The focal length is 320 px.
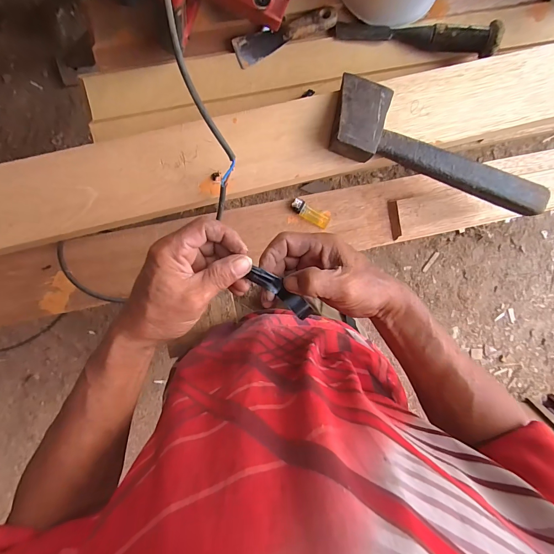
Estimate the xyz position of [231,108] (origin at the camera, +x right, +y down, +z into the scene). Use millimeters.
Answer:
(-70, -259, 485)

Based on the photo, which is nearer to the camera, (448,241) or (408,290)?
(408,290)

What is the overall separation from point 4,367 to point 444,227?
5.009 feet

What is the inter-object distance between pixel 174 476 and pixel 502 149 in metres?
1.71

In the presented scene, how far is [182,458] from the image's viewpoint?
0.23 meters

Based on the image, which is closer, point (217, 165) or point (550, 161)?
point (217, 165)

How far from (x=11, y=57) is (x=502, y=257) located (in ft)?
6.88

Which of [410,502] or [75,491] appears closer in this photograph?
[410,502]

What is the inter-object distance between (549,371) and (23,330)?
2.29 meters

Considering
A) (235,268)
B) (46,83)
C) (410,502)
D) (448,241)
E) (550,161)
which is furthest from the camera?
(448,241)

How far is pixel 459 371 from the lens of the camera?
0.33 metres

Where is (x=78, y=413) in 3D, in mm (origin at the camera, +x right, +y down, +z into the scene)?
(-178, 121, 283)

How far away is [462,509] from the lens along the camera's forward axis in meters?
0.19

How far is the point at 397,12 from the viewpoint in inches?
19.20

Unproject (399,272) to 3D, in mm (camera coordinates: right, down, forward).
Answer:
(532, -19, 1380)

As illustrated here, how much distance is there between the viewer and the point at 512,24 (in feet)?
1.69

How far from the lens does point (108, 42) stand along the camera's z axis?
1.496ft

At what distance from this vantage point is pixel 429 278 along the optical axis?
1411mm

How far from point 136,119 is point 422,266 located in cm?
127.0

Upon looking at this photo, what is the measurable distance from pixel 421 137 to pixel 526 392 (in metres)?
1.63

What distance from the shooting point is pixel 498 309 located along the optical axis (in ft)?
4.81

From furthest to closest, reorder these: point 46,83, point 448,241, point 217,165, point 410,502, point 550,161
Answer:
point 448,241 > point 46,83 > point 550,161 > point 217,165 > point 410,502

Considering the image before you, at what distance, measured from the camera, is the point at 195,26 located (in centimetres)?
46.4
